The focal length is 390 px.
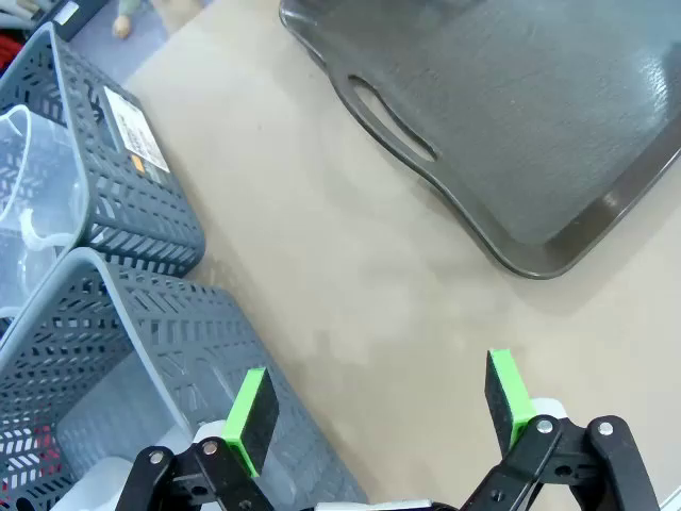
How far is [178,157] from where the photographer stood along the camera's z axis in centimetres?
29.4

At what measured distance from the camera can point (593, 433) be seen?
78mm

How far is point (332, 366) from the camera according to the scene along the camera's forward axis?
0.249 meters

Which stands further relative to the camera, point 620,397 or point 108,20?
point 108,20

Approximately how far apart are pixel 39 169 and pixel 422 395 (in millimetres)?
297

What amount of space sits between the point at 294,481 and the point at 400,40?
29.6 cm

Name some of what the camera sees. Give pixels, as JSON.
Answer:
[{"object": "clear beaker", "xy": [32, 171]}]

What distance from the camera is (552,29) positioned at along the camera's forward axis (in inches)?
8.93

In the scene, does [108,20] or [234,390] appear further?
[108,20]

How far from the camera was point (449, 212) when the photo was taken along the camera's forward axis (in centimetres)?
24.0

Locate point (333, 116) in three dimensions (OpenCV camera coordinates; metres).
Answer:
(-0.007, -0.104, 0.265)

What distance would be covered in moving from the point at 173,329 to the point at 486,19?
29.6 cm

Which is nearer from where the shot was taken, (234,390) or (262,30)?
(234,390)

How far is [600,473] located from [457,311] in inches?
6.45

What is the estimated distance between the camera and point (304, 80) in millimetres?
273

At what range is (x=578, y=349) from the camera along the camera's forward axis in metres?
0.212

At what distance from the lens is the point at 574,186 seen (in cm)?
21.8

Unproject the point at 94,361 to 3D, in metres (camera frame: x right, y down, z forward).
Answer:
(-0.193, 0.077, 0.248)
